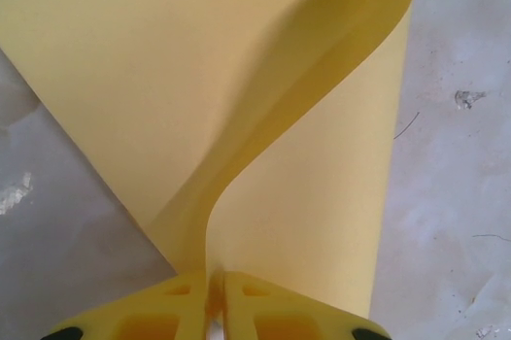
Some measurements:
Lining up with the yellow paper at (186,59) — what's the left/right and up/down move for the gripper? -> left: 0.8 centimeters, then up: 5.2 centimeters
In the approach direction, what's the distance between the fingertips and the yellow paper? -> approx. 2.0 centimeters
